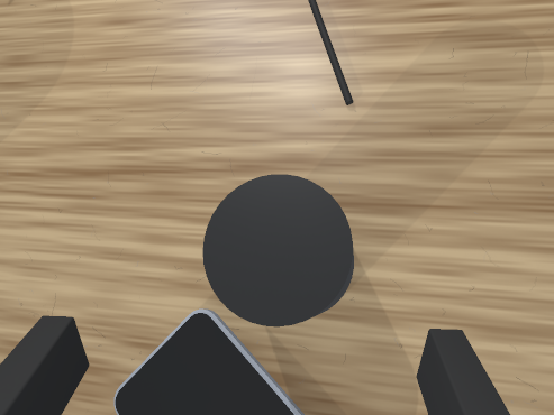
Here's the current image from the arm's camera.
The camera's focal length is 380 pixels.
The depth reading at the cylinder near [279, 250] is 16 centimeters.
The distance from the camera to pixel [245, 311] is 15 centimeters.
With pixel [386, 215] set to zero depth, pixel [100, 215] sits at 4 centimeters.
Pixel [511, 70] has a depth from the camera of 22 centimeters.
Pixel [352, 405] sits 20 centimeters from the camera.
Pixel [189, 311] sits 23 centimeters from the camera.
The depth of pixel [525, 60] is 22 centimeters.
